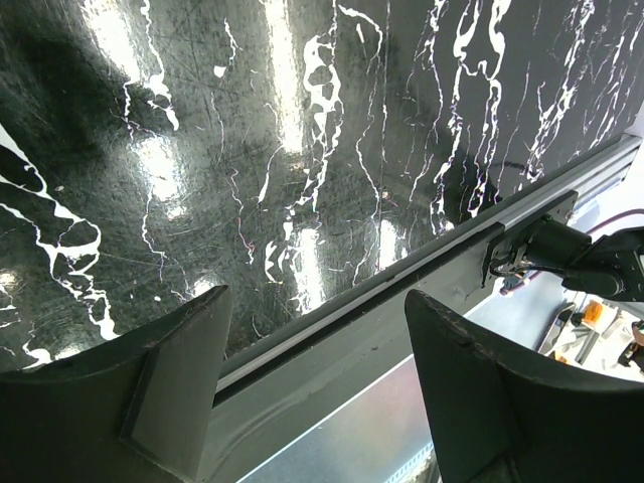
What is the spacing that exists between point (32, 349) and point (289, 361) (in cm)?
19.1

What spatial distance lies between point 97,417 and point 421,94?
28.3 centimetres

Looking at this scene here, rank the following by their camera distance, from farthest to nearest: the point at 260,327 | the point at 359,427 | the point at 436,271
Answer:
the point at 359,427, the point at 436,271, the point at 260,327

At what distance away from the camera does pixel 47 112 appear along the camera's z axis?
159mm

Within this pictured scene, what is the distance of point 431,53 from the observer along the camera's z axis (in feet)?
0.891

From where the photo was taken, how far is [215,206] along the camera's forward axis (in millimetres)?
228

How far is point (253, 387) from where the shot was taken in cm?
32.8

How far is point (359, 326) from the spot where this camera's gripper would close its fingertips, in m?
0.244

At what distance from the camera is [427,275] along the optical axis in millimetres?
418

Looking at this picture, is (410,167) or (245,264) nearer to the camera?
(245,264)

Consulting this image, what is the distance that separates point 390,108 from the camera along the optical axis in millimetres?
273

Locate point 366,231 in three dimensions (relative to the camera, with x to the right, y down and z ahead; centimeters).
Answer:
(3.5, -1.1, 32.2)

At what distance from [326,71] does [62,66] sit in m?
0.133

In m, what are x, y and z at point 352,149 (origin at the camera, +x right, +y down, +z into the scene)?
(0.020, -0.066, 0.270)

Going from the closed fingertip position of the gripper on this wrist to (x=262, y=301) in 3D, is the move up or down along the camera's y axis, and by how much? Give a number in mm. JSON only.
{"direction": "down", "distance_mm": 22}

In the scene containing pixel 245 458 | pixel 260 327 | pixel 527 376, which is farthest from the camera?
pixel 245 458

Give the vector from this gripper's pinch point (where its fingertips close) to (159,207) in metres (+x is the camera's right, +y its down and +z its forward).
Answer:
(-0.085, -0.039, 0.058)

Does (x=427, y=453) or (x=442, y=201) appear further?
(x=427, y=453)

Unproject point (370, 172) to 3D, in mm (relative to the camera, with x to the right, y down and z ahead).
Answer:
(35, -54, 292)

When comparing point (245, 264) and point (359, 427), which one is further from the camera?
point (359, 427)

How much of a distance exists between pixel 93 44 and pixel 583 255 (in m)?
0.523

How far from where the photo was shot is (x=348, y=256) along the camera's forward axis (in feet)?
1.062

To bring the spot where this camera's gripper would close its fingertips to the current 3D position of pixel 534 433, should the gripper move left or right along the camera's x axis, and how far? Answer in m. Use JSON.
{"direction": "right", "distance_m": 0.035}

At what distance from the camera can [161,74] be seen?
178mm

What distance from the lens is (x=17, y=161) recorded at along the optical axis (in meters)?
0.161

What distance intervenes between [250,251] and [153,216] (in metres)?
0.069

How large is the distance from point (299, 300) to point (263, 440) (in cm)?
15.7
